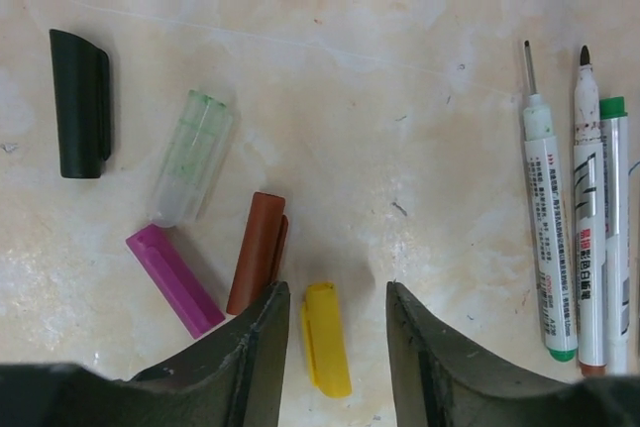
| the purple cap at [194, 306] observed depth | 5.5 inches |
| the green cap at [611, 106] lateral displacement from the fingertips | 4.1 inches to the right |
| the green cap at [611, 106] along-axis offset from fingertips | 2.4 inches |
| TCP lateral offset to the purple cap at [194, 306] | 1.8 inches to the left |
